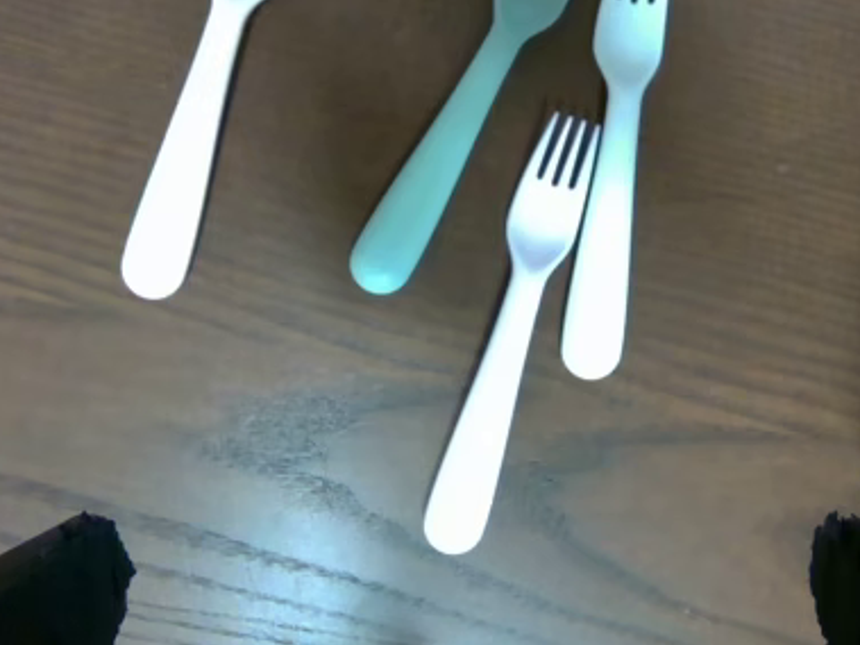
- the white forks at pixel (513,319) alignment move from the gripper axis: Right by 1.9 cm / down by 5.3 cm
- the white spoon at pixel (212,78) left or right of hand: Left
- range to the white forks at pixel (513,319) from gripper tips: 17.5 cm
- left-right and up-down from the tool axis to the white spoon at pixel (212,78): Left by 8.8 cm / up by 2.7 cm
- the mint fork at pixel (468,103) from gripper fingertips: 19.9 cm
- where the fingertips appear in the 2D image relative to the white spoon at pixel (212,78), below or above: Below
